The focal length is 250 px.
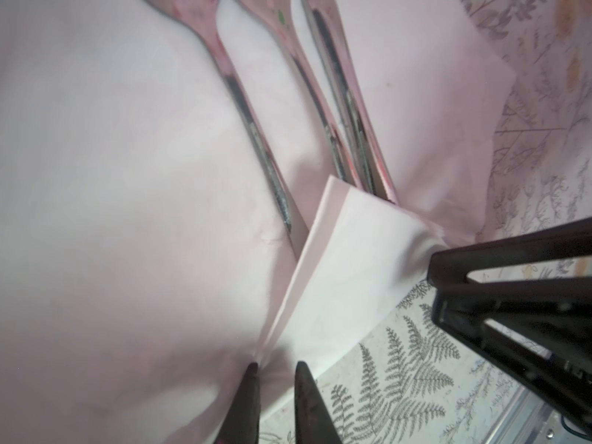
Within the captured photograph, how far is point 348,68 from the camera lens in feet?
0.323

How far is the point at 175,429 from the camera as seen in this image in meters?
0.080

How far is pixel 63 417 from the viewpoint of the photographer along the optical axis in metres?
0.064

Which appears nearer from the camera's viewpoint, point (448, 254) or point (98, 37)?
point (98, 37)

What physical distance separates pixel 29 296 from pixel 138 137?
1.88 inches

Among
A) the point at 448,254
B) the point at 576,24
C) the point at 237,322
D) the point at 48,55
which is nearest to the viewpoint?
the point at 48,55

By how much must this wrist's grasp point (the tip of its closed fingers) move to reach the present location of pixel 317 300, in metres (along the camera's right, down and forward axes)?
(0.016, -0.025, 0.007)

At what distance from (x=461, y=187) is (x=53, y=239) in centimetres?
17.6

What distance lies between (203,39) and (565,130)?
0.255m

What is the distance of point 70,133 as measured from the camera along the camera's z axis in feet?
0.197

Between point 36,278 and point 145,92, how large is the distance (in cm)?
5.4

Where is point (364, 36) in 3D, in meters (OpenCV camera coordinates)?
(0.026, -0.067, 0.102)

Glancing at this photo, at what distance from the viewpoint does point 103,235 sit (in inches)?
2.56

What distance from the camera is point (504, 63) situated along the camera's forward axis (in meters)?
0.151

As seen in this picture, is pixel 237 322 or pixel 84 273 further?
pixel 237 322

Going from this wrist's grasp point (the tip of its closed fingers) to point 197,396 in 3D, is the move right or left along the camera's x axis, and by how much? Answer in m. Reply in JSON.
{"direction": "left", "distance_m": 0.027}

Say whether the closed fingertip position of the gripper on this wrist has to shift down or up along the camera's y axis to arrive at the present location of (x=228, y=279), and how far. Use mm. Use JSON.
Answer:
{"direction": "up", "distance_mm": 36}

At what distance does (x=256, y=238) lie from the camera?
8.7cm

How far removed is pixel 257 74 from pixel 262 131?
1.7cm

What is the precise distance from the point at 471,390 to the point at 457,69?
0.194 meters

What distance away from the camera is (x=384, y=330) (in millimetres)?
128

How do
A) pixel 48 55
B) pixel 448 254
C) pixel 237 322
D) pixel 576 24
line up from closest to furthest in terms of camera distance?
1. pixel 48 55
2. pixel 237 322
3. pixel 448 254
4. pixel 576 24

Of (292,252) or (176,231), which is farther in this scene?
(292,252)

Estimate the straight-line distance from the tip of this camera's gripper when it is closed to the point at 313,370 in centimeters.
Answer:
2.1

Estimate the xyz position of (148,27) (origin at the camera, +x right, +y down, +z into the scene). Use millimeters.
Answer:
(-40, -49, 66)

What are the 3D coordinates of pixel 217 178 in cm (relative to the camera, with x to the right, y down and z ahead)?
(-2.5, -1.3, 7.9)

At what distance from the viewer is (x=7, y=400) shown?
5.8 centimetres
